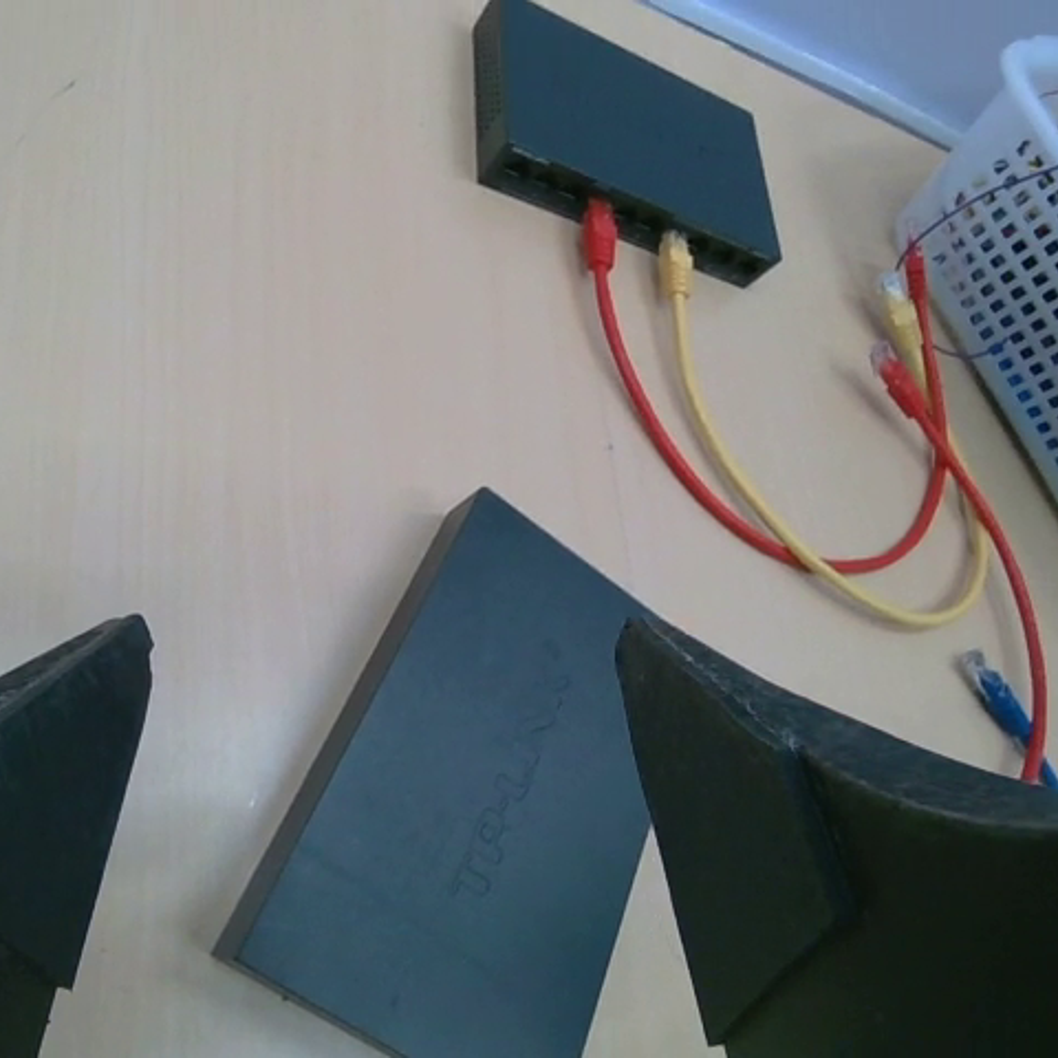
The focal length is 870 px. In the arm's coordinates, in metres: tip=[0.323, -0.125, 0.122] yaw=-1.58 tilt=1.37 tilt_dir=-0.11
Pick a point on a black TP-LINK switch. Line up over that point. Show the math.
Black TP-LINK switch: pixel (580, 122)
Going straight down, the gripper lands at: (224, 759)
Error right in the image ≈ 0.121 m
Error up in the image ≈ 0.282 m
Image right, in the arm's axes = (cos(yaw), sin(yaw)) = (cos(-1.58), sin(-1.58)) = (-0.009, -1.000)
Image up, in the arm's axes = (-sin(yaw), cos(yaw)) = (1.000, -0.009)
Move = error right × image right + error up × image up = 0.121 × (-0.009, -1.000) + 0.282 × (1.000, -0.009) = (0.281, -0.124) m
New position = tip + move = (0.323, -0.125) + (0.281, -0.124) = (0.604, -0.249) m
Distance to move = √(0.281² + (-0.124)²) = 0.307 m
Lined up to begin with (within 0.02 m)? 0.307 ≥ 0.02, so no
